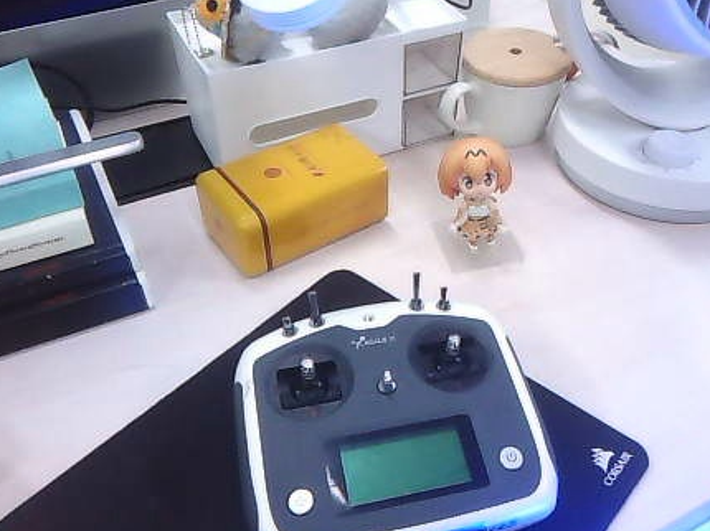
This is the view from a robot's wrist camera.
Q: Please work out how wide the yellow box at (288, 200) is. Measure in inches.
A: 3.6 inches
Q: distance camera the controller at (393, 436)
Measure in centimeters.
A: 42.4 centimeters
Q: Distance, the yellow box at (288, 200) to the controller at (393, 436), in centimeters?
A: 22.3 centimeters
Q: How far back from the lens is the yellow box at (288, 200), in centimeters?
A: 57.1 centimeters
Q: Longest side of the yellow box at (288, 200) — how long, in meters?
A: 0.150 meters
